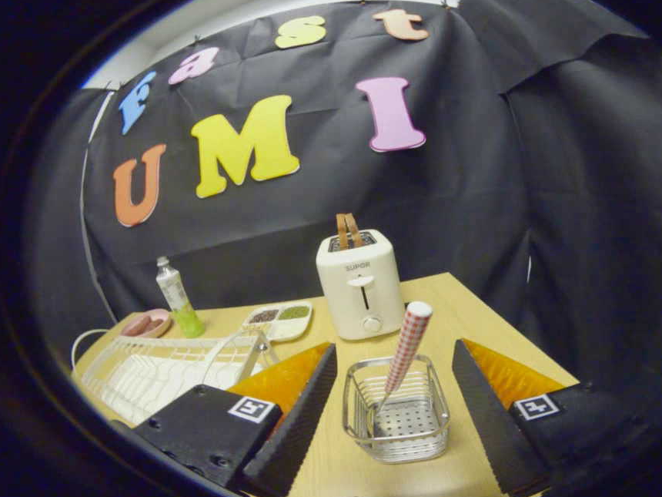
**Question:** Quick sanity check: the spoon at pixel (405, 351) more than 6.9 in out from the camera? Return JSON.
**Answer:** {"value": false}

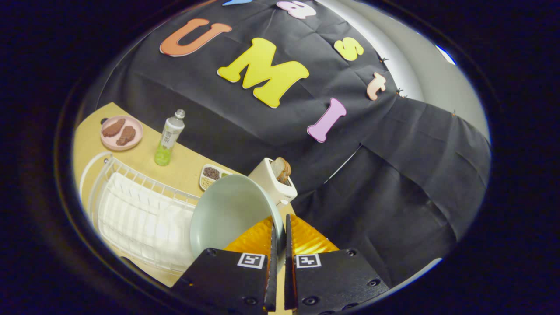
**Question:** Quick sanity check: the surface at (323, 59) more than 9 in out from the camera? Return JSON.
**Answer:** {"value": true}

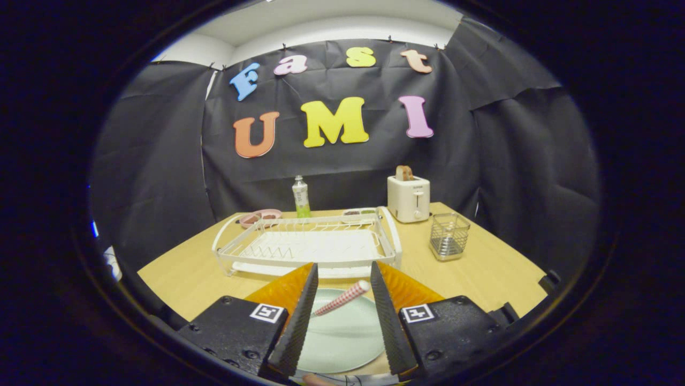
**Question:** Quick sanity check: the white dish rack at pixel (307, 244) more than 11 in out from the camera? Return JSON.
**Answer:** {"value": true}

